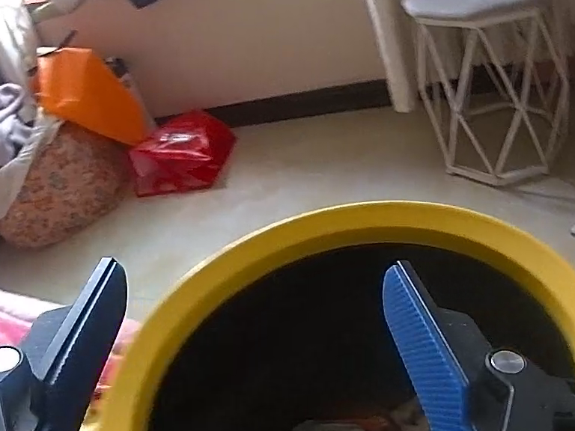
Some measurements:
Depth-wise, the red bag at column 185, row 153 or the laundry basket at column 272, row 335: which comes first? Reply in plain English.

Of the laundry basket at column 272, row 335 and the red bag at column 185, row 153, the one nearer the lens is the laundry basket.

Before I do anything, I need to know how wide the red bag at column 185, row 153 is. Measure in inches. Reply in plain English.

The physical width of the red bag at column 185, row 153 comes out to 14.0in.

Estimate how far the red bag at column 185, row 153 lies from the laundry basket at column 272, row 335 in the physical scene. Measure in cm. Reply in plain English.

As the crow flies, the laundry basket at column 272, row 335 to the red bag at column 185, row 153 is 119.1cm.

